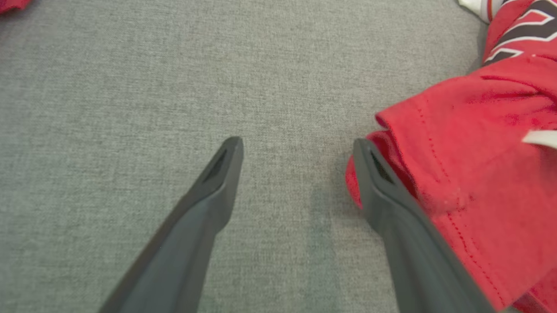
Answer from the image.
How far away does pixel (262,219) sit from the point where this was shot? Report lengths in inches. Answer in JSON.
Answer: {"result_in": 5.0}
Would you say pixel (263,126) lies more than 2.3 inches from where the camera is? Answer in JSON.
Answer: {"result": true}
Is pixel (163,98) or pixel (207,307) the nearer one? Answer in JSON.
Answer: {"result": "pixel (207,307)"}
